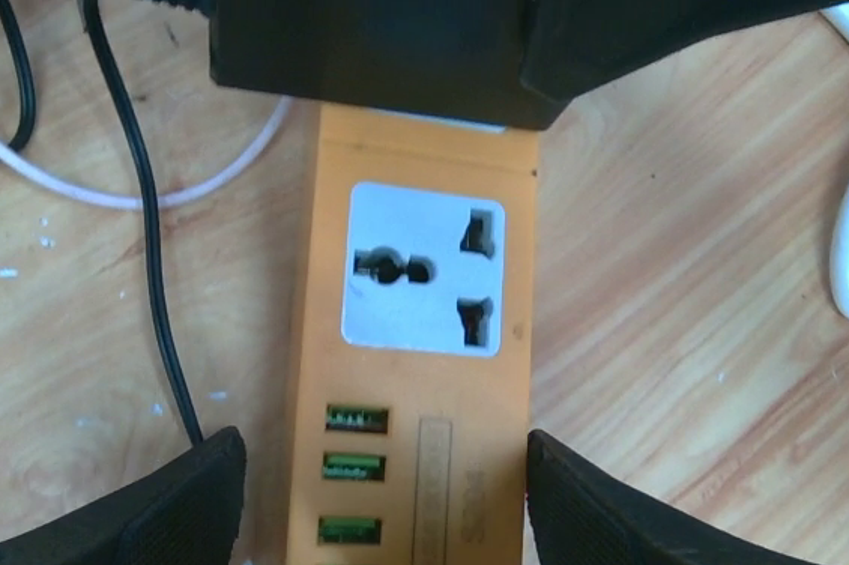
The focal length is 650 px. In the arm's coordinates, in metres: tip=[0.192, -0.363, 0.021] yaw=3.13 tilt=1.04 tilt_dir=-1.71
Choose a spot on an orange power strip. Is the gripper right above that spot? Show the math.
Orange power strip: pixel (421, 401)
Where the gripper would land: (381, 443)
Error right in the image ≈ 0.004 m
Error up in the image ≈ 0.008 m
Image right, in the arm's axes = (cos(yaw), sin(yaw)) = (cos(3.13), sin(3.13)) = (-1.000, 0.012)
Image up, in the arm's axes = (-sin(yaw), cos(yaw)) = (-0.012, -1.000)
Move = error right × image right + error up × image up = 0.004 × (-1.000, 0.012) + 0.008 × (-0.012, -1.000) = (-0.004, -0.008) m
Target = tip + move = (0.192, -0.363) + (-0.004, -0.008) = (0.188, -0.371) m
Length of the move = √((-0.004)² + (-0.008)²) = 0.009 m
Lined up (within 0.02 m)? 0.009 < 0.02, so yes
